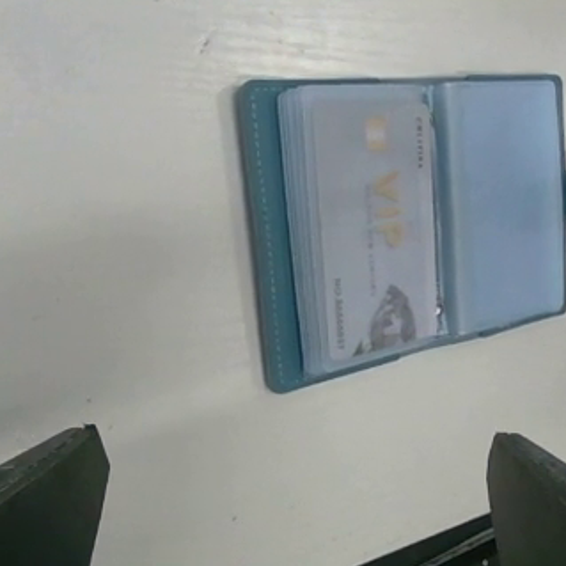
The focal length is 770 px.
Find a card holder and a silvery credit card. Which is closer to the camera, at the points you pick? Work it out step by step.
Card holder: at (508, 190), depth ≈ 30.9 cm
Silvery credit card: at (371, 137), depth ≈ 26.5 cm
Compare the depths: 26.5 < 30.9
Closer to the camera: silvery credit card
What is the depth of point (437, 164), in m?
0.293
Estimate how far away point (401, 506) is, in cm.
31.7
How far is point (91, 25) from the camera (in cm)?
21.8
